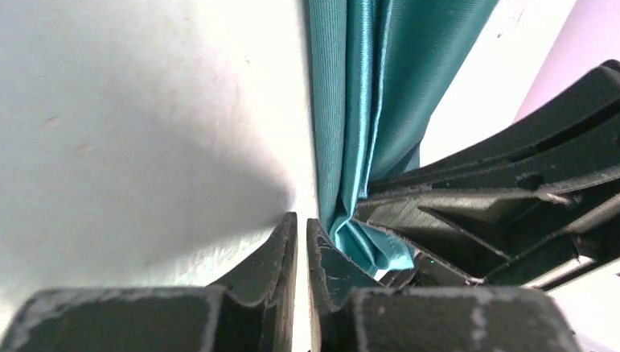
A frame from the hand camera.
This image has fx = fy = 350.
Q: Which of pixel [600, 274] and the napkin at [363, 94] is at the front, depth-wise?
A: The napkin at [363, 94]
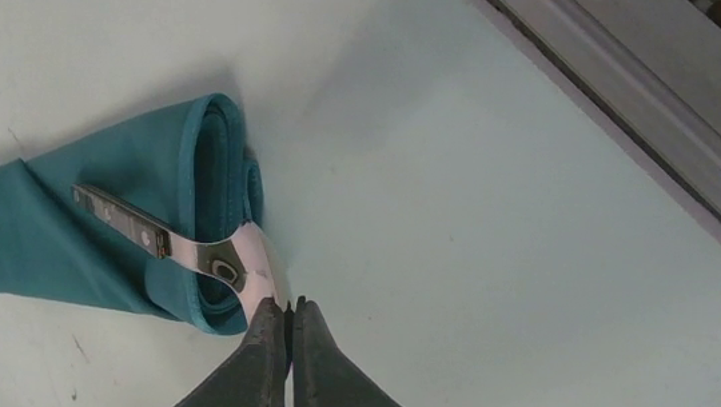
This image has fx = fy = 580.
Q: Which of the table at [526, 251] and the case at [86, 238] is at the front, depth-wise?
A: The table
